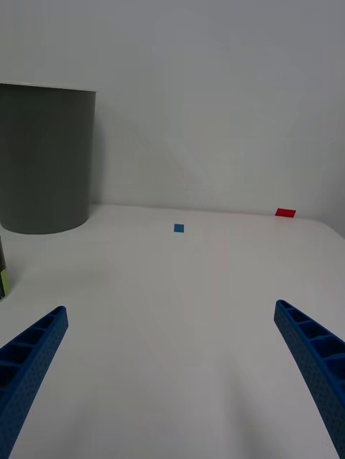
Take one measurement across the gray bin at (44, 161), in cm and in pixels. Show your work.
Actual size ≈ 24.2 cm
Opposite edges: (47, 87), (47, 234)
Apparent size = 234 − 87 = 147 px
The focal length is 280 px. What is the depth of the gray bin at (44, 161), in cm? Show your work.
Depth = focal length × actual size ÷ apparent size = 280 × 24.2 ÷ 147 = 46.1 cm
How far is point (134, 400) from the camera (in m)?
0.233
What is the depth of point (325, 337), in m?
0.115
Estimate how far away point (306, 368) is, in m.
0.110
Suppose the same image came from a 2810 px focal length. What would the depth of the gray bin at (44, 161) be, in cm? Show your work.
Depth = focal length × actual size ÷ apparent size = 2810 × 24.2 ÷ 147 = 462.6 cm
